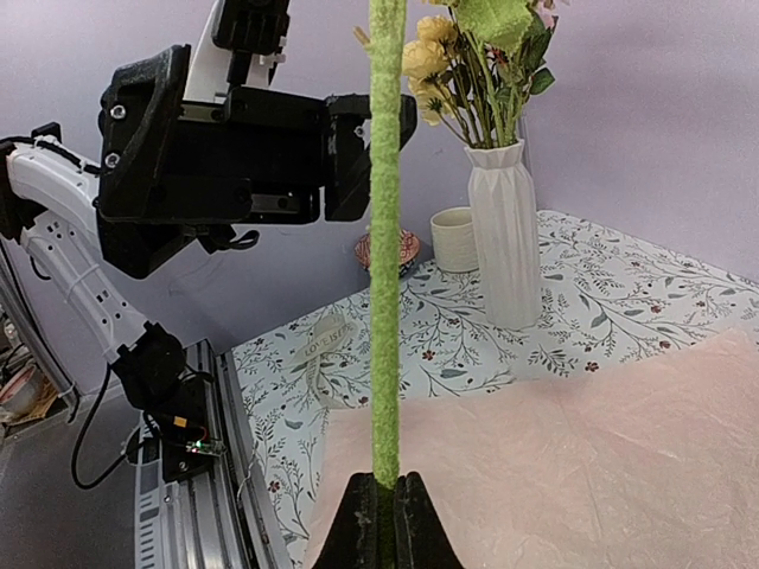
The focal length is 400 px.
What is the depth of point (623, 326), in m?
0.455
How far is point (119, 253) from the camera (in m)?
0.271
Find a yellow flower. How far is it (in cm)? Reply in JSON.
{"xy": [425, 59], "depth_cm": 40.4}
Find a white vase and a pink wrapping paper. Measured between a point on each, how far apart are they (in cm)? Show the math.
White vase: pixel (502, 190), depth ~ 42.5 cm
Pink wrapping paper: pixel (623, 467), depth ~ 29.4 cm
Difference across the image ~ 28.3 cm
Depth difference = 42.5 - 29.4 = 13.1 cm
Total distance = sqrt(difference across the image**2 + depth difference**2) = sqrt(28.3**2 + 13.1**2) = 31.2 cm
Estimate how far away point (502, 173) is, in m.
0.419
